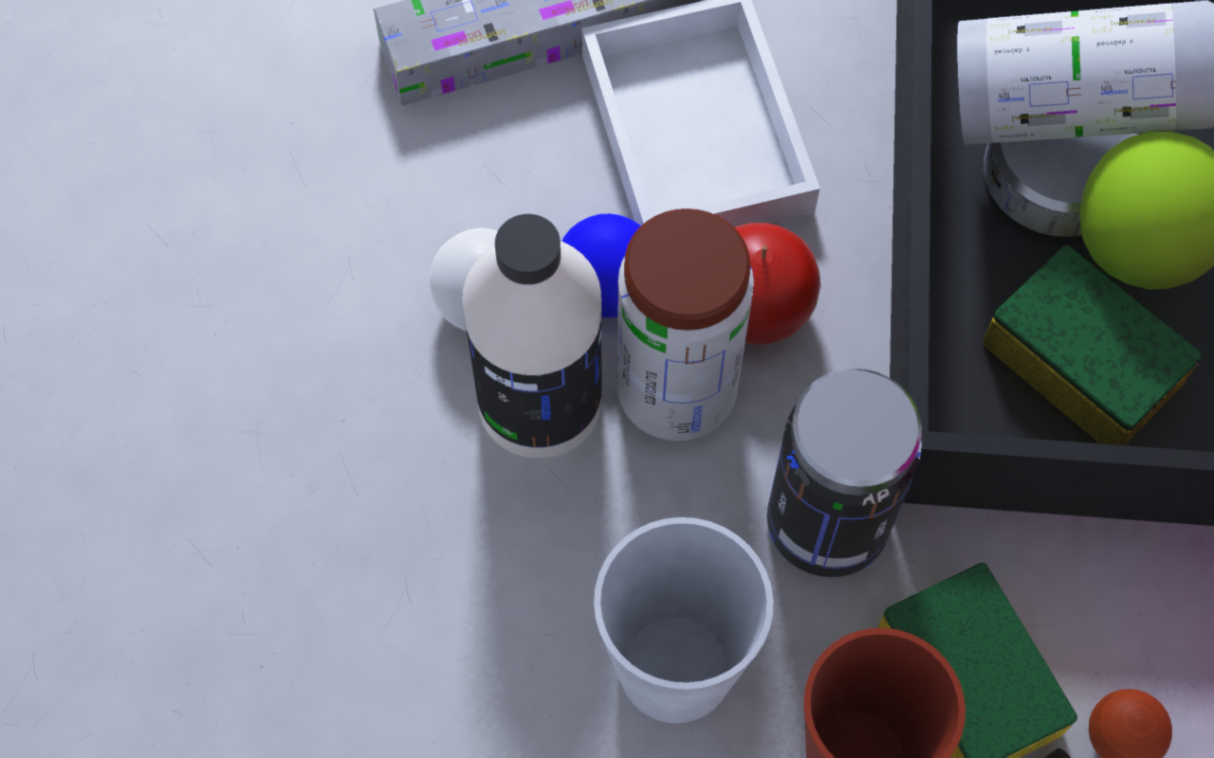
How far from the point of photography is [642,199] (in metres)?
1.04

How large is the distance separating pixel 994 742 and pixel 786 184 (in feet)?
1.12

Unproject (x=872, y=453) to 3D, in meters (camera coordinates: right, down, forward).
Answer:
(0.122, 0.034, 0.865)

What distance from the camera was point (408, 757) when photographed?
93.8 centimetres

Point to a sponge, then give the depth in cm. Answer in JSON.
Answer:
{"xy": [1090, 348], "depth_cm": 98.6}

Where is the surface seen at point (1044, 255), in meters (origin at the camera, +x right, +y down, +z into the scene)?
(0.245, -0.069, 1.052)

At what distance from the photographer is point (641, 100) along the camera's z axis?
1094mm

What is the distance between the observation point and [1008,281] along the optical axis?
1.04 metres

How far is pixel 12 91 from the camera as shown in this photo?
110.0 cm

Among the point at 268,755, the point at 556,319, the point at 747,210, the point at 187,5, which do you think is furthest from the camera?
the point at 187,5

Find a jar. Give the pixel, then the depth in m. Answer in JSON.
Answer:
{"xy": [843, 472], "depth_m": 0.861}

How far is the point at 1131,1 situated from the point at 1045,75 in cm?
18.8

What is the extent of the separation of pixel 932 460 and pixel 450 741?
279 mm

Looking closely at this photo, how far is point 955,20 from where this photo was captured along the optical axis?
3.667ft

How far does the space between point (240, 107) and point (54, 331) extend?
171 mm

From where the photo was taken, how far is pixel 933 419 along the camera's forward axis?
1.01 meters

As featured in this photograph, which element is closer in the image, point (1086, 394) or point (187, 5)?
point (1086, 394)

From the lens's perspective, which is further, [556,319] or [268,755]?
[268,755]

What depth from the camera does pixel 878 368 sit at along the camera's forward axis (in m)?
1.03
